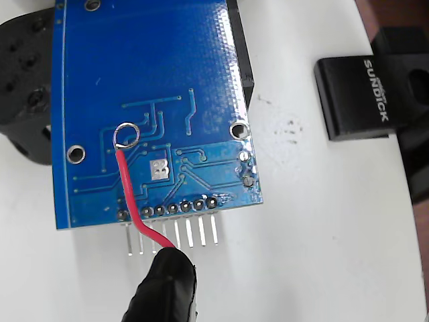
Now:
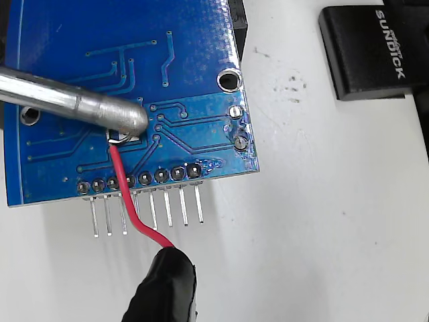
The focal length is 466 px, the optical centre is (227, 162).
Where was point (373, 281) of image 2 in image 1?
[359, 295]
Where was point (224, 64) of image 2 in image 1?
[236, 117]
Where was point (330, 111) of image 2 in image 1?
[323, 150]
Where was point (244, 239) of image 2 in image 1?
[249, 259]
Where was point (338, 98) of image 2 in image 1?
[329, 139]
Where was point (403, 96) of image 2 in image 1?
[387, 136]
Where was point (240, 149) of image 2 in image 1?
[248, 186]
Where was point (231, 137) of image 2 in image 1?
[241, 177]
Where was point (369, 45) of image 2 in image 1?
[358, 92]
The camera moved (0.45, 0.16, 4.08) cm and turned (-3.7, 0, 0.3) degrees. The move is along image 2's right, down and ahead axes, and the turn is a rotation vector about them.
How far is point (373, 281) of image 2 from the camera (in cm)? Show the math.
Match in image 1: (359, 295)
Lens distortion: too large to triangulate
Estimated depth ≈ 21.7 cm
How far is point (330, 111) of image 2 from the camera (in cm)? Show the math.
Match in image 1: (323, 150)
Lens distortion: small
Corrected for the turn = (323, 150) rotated by (3.7, 0, -0.3) degrees = (323, 119)
Parallax in y = 119 - 111 = 8 px, too small to triangulate
Estimated depth ≈ 23.3 cm
